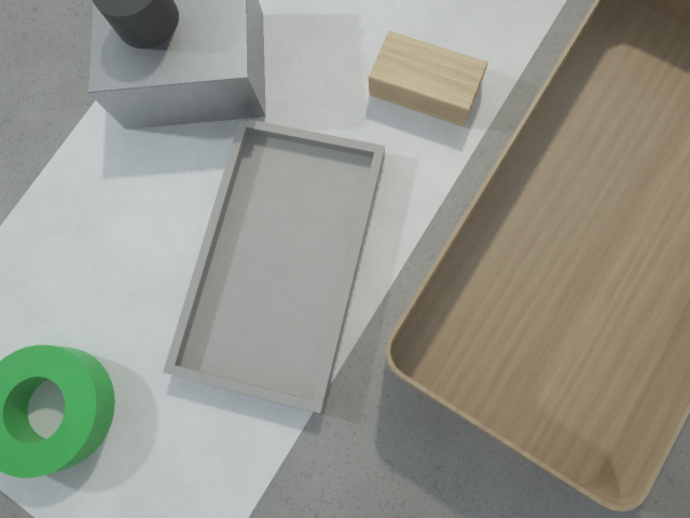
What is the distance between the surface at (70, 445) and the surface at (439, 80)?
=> 0.26 m
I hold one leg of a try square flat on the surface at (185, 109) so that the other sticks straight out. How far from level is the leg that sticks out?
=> 0°
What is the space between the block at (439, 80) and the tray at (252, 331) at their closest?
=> 0.03 m
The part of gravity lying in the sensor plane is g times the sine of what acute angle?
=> 13°
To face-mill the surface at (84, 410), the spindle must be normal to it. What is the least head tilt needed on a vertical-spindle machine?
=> 0°
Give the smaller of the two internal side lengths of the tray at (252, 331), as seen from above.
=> 0.07 m
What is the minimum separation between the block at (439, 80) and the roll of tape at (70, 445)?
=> 0.21 m
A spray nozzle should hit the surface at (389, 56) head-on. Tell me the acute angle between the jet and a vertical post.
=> 0°
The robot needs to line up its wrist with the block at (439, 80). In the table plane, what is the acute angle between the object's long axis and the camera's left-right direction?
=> 23°
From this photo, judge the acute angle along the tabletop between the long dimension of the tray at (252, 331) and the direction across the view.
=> 76°
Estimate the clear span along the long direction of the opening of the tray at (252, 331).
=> 0.13 m
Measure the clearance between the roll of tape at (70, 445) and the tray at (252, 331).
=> 0.03 m
